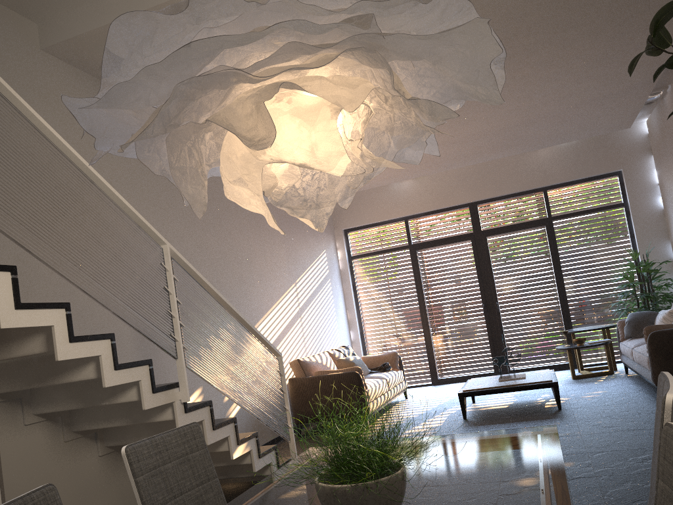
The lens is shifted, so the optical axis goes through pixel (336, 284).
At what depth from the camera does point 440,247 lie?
9.89 meters

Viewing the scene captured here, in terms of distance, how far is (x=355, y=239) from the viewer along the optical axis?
1036cm

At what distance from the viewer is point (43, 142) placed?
9.33 feet

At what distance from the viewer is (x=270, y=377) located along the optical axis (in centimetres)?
475

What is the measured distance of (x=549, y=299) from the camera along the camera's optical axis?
9.32 m

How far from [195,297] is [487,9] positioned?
3089 mm

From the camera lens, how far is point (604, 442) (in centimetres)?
453

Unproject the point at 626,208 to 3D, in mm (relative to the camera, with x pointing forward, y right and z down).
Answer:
(8927, 4441, -1172)

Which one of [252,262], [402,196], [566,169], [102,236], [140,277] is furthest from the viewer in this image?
[402,196]

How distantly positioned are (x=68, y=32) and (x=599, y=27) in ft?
14.2

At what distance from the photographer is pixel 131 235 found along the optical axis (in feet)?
11.1

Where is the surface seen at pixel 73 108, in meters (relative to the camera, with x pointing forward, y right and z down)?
(1.37, -0.62, -0.41)

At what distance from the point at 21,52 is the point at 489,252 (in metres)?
7.31

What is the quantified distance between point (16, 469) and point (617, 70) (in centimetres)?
649

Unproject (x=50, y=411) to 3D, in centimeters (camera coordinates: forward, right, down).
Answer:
(358, -176, 78)

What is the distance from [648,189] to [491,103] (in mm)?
8490

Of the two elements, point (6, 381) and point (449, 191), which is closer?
point (6, 381)

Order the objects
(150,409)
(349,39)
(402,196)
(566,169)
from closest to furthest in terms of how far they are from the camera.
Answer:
(349,39) < (150,409) < (566,169) < (402,196)

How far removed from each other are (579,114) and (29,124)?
670 cm

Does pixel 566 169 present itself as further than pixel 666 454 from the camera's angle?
Yes

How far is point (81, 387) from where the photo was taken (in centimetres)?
351

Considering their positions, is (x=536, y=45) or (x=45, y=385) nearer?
(x=45, y=385)

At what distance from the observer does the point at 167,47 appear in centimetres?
128
